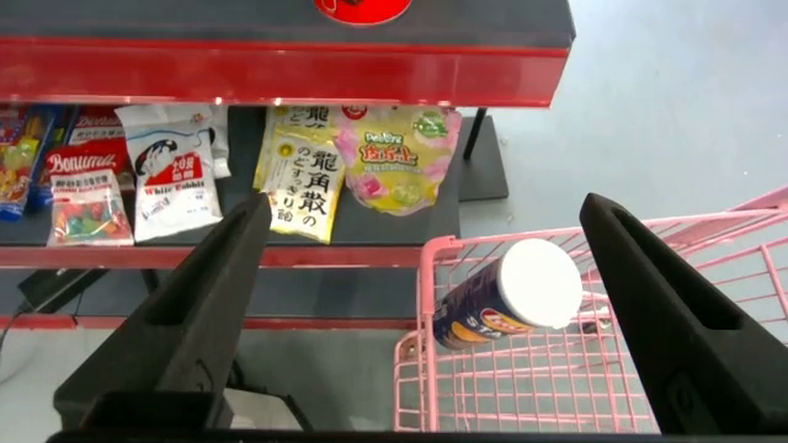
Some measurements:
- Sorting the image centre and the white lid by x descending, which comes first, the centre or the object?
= the object
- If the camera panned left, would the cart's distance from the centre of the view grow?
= yes
